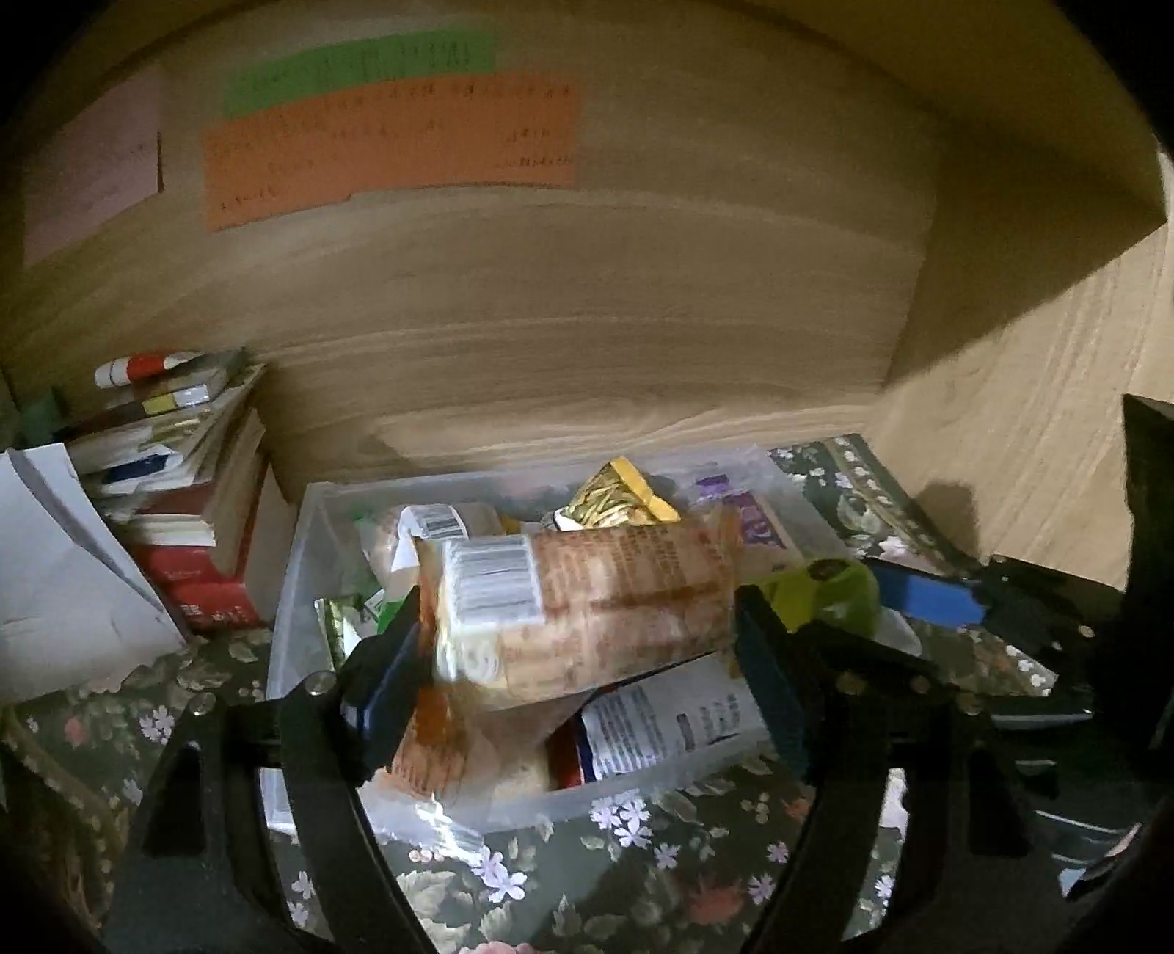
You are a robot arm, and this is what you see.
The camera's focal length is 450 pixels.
With fingers that open to 0.009 m, is the barcode label at (491, 574) too wide for the gripper to close around it?
Answer:
yes
Depth from the camera, the barcode label at (491, 574) as reference: is the gold packet at (617, 498) closer or farther?
Answer:
farther
